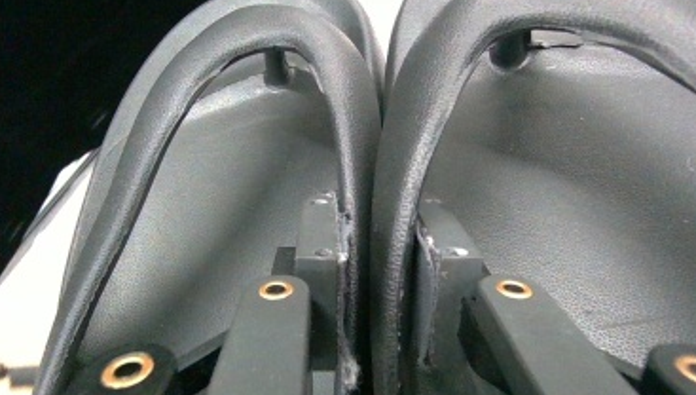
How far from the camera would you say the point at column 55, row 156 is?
About 118.5 cm.
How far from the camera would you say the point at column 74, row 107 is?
About 115.8 cm.
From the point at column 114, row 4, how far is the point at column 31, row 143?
About 44.8 cm.
